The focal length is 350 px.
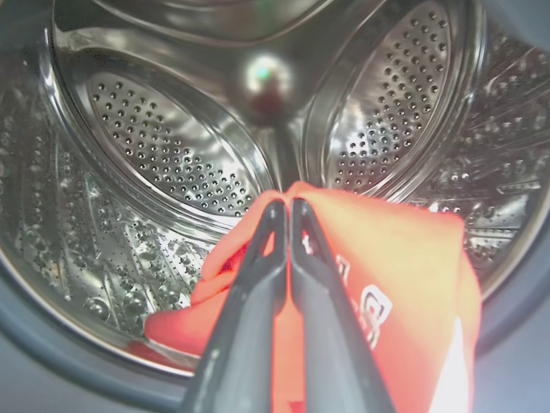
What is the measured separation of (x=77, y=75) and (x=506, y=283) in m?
0.52

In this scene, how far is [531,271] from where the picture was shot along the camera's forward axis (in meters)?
0.18

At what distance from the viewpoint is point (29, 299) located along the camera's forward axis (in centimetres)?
22.5

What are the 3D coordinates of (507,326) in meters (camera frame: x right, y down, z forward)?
(0.129, 0.067, 0.188)

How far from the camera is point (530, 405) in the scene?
0.17 m

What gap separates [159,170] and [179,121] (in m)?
0.08

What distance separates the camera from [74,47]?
0.43 metres

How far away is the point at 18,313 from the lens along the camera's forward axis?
0.700ft

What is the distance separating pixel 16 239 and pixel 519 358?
30.2 cm

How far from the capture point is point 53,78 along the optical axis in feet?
1.40

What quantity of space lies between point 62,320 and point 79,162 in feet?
0.87

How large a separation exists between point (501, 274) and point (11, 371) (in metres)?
0.28

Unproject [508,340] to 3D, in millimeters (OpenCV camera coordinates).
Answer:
(128, 74, 186)

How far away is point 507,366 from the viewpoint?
182 millimetres

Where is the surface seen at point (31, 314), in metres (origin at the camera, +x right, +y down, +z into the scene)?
(-0.149, 0.066, 0.222)

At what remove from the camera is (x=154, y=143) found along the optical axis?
1.681ft

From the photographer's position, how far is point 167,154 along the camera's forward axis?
0.51m
